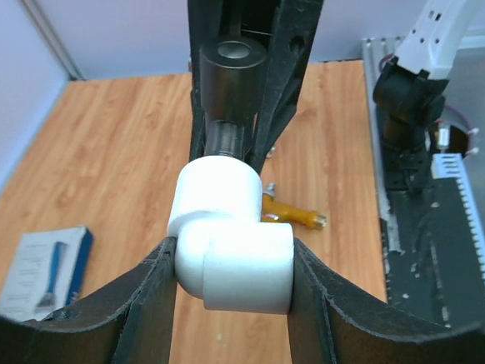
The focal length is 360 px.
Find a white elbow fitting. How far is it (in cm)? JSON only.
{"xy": [232, 249], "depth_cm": 12.1}
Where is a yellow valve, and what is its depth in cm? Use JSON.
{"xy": [277, 211], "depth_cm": 53.8}
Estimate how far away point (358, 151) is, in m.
0.609
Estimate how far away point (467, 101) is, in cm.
62.6
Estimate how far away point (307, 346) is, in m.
0.101
